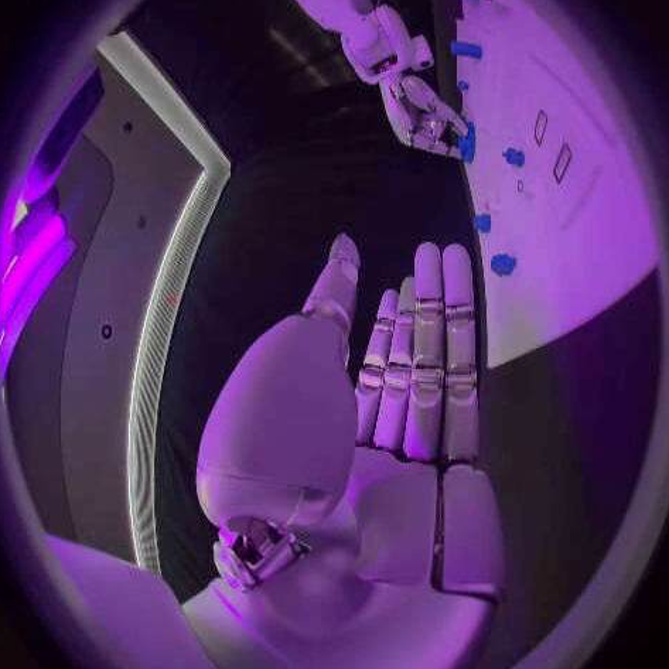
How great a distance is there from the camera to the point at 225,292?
101.0cm

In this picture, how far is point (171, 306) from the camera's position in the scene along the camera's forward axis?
1142 mm

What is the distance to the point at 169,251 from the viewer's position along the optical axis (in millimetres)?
1104

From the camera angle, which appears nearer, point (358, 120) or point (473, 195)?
point (473, 195)

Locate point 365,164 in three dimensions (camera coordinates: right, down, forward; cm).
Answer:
(16.8, -73.0, 85.9)

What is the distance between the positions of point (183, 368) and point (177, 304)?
0.464 metres

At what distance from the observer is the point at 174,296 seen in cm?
115.9

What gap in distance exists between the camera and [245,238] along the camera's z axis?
1061mm

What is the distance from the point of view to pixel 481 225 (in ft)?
0.633

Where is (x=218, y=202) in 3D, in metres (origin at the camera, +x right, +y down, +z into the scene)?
(-1.048, -0.955, 1.374)

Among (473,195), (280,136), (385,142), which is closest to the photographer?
(473,195)

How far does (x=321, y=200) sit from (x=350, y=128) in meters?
0.580

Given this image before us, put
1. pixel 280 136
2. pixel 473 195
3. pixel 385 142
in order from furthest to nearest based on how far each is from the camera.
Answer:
pixel 280 136 → pixel 385 142 → pixel 473 195

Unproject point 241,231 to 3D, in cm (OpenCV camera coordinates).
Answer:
(-61.8, -54.9, 110.1)

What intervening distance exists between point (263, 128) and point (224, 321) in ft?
4.374

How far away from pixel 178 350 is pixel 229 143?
1.554 meters

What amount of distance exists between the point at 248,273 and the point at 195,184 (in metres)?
1.100

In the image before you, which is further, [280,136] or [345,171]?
[280,136]

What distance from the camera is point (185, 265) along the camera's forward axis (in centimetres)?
122.0

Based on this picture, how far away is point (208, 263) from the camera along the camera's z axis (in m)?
1.163

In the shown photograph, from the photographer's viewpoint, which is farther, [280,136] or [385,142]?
[280,136]

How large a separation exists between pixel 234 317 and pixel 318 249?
21.03 inches

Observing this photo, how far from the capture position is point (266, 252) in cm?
95.7
